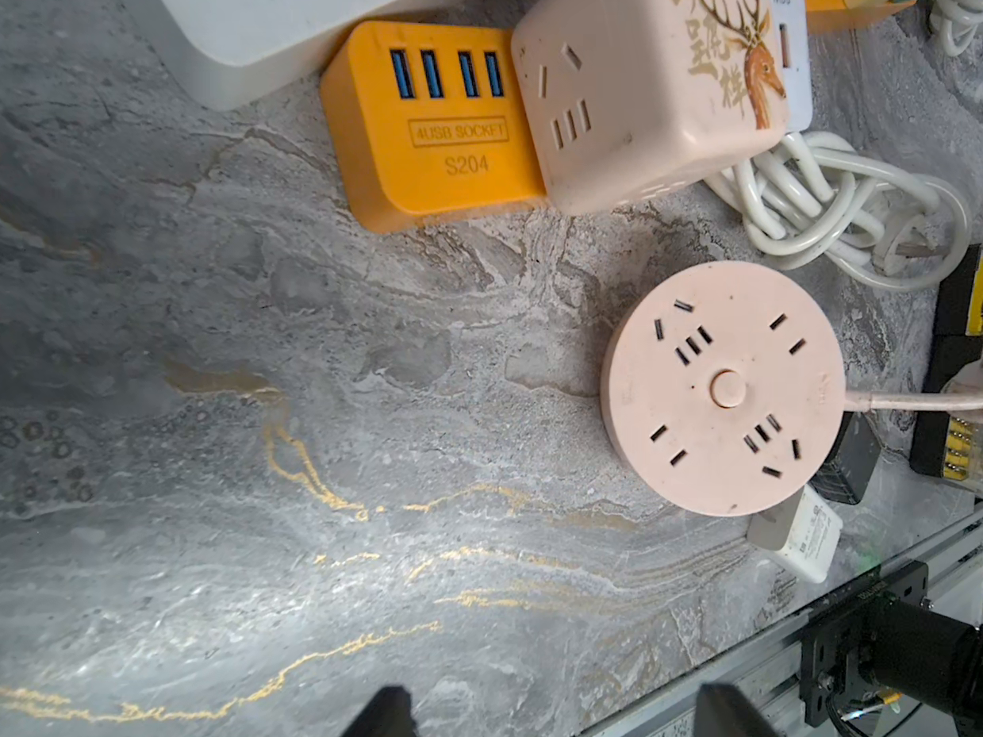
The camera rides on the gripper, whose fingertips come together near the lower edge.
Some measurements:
Question: Sideways move to line up with the pink socket near [723, 387], please. Give it in mm.
Answer: Right by 72 millimeters.

Question: Along the direction of approach, how far does the pink socket near [723, 387] lie ahead of the tips? Give it in mm.
Answer: 153 millimeters.

